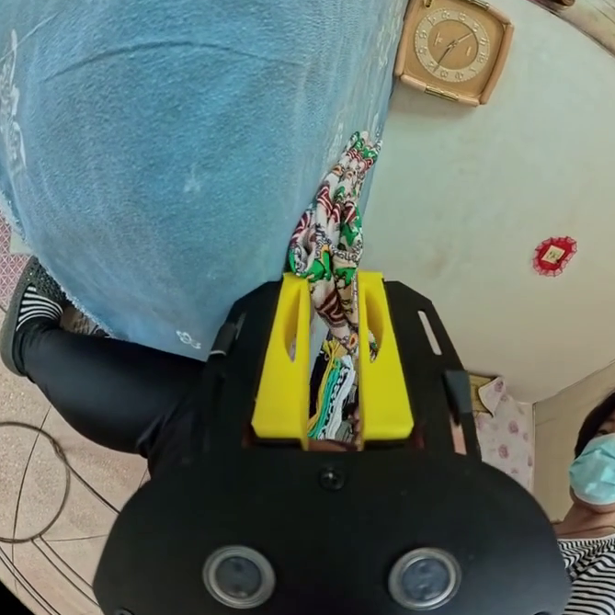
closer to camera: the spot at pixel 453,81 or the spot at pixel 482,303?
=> the spot at pixel 453,81
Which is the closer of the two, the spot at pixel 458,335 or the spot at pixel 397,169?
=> the spot at pixel 397,169
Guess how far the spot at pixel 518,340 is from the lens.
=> 6.2 feet
